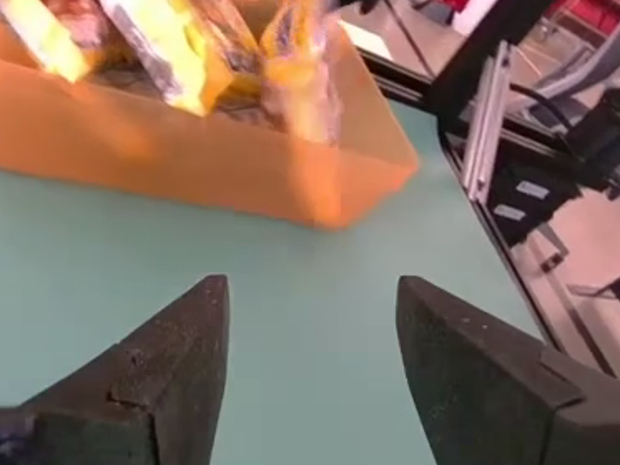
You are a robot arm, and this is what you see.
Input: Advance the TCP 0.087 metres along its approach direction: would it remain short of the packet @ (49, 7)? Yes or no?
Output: yes
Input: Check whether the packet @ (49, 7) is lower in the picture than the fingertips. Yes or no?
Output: no
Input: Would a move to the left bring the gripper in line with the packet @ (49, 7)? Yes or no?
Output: yes
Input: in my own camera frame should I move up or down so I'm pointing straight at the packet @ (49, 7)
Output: up
